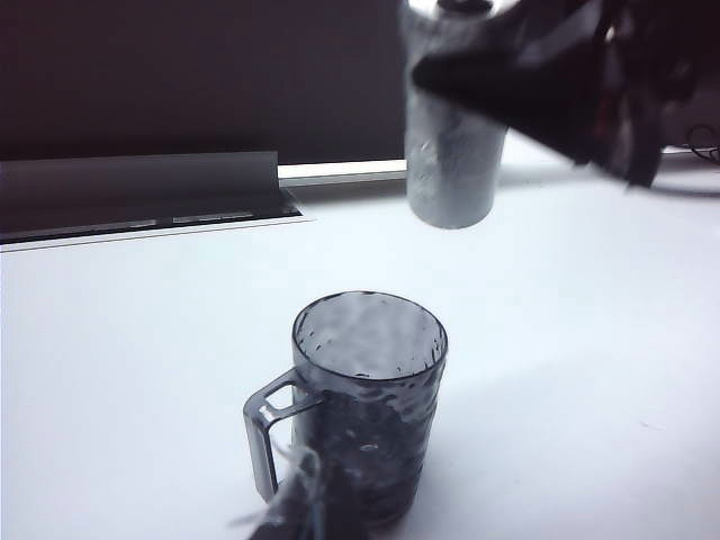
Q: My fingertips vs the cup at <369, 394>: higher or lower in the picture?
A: lower
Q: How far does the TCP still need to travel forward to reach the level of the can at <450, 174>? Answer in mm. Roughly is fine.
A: roughly 205 millimetres
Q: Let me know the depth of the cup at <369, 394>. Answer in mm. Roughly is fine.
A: roughly 218 millimetres
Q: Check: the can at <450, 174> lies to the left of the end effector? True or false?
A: false
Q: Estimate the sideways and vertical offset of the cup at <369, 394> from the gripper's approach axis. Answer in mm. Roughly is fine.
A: 8 millimetres right, 73 millimetres down
